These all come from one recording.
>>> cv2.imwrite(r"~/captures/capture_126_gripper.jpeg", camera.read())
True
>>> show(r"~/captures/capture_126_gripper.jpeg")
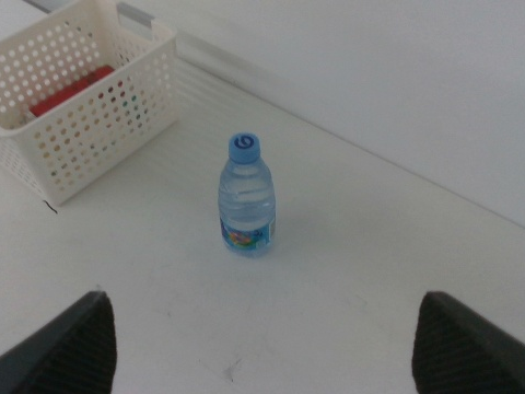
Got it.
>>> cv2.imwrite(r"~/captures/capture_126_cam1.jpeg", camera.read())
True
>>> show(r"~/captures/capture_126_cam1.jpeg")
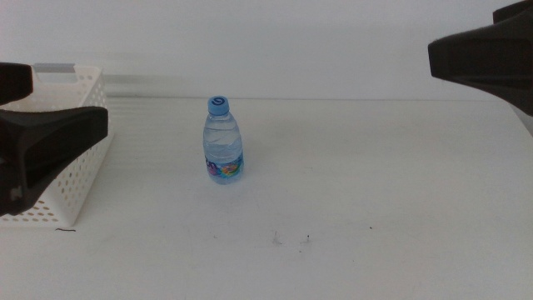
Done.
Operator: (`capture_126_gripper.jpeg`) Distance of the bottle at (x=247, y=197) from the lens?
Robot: ~50.4 centimeters
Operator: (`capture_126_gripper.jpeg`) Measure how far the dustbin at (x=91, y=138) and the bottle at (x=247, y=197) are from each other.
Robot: ~23.5 centimeters
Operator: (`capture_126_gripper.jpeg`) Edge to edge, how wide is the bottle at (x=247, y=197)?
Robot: ~6.0 centimeters
